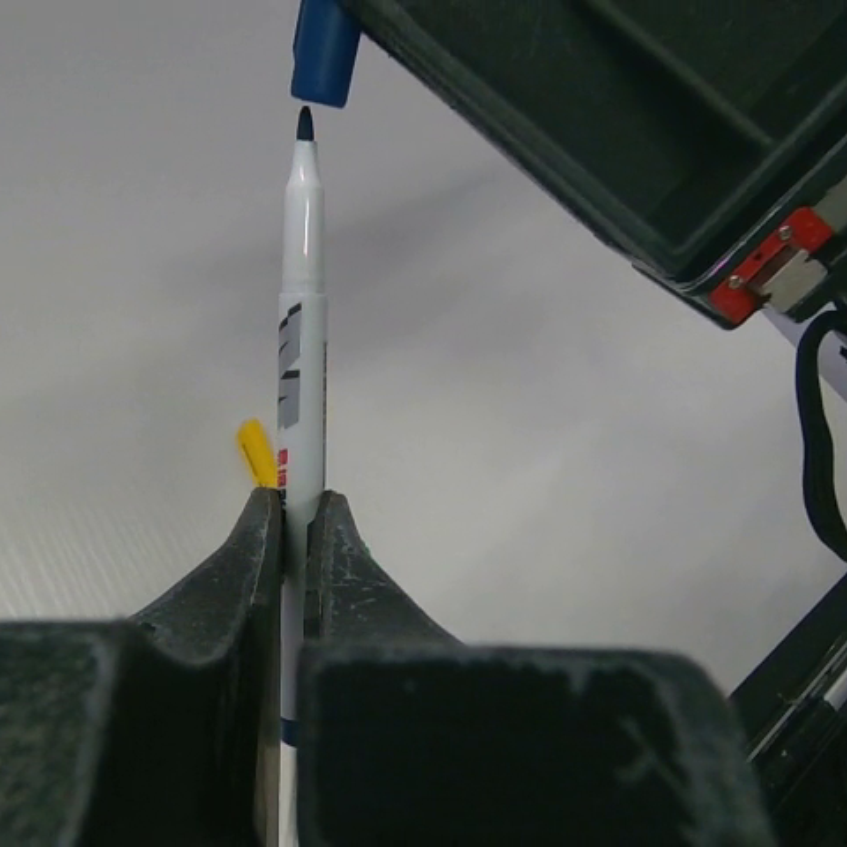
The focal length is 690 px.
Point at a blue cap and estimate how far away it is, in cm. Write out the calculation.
Location: (323, 32)
Endpoints: (293, 46), (355, 58)
Size in pixels = √((355 - 293)² + (58 - 46)²) = 63 px
Actual size ≈ 1.1 cm
Distance from the camera = focal length · actual size / size in pixels = 690 · 1.1 / 63 = 12.0 cm
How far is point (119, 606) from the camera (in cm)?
31.1
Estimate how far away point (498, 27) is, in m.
0.113
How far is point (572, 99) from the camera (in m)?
0.115
